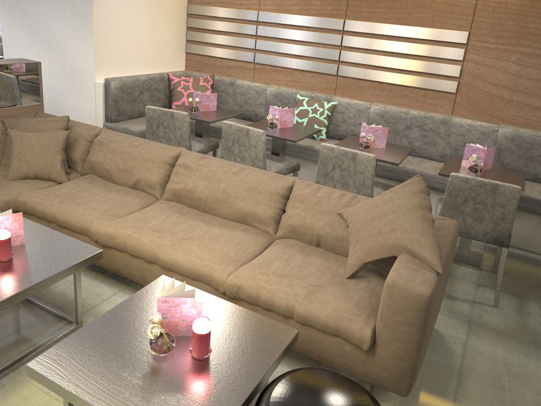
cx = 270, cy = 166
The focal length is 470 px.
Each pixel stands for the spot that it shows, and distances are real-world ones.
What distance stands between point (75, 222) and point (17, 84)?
5.12ft

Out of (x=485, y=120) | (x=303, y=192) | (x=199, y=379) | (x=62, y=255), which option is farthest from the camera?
(x=485, y=120)

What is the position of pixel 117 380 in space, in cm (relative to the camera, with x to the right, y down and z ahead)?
(-48, 67, 145)

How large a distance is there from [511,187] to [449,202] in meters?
0.34

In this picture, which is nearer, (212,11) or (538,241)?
(538,241)

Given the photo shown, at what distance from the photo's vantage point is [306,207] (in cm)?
244

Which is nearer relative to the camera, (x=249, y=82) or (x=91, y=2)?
(x=91, y=2)

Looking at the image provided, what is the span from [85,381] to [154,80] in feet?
11.5

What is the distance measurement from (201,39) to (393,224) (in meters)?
3.61

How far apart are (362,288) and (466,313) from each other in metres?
0.98

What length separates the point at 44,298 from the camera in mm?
2464

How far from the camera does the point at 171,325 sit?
1656 millimetres

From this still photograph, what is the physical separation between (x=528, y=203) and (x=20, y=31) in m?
4.64

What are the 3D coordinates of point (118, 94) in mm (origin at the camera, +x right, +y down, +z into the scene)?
(-1359, -638, 4180)

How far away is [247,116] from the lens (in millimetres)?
4779

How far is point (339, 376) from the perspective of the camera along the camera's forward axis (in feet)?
5.04

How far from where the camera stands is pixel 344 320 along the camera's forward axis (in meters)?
1.91

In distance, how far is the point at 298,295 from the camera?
203cm

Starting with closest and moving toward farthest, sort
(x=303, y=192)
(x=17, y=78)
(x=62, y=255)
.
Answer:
(x=62, y=255), (x=303, y=192), (x=17, y=78)

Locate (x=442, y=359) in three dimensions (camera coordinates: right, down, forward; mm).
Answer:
(848, 951, 2302)

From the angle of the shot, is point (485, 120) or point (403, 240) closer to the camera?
point (403, 240)

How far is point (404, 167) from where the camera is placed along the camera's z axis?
3755mm

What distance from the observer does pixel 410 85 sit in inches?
162
